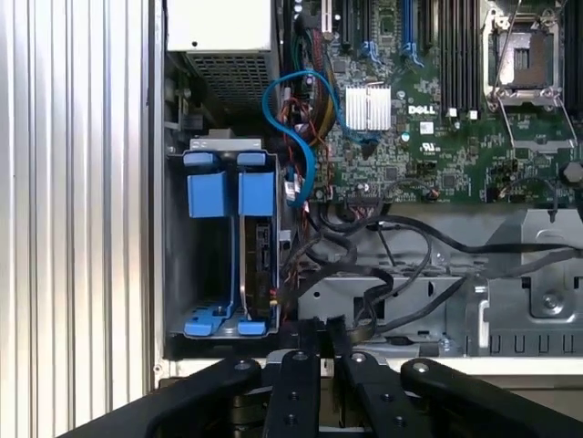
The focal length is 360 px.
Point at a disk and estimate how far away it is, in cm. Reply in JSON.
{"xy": [262, 251], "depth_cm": 22.6}
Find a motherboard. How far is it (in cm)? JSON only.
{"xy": [410, 137], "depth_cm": 35.6}
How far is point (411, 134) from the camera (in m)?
0.356
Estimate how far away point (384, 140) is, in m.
0.356
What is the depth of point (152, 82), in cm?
20.9
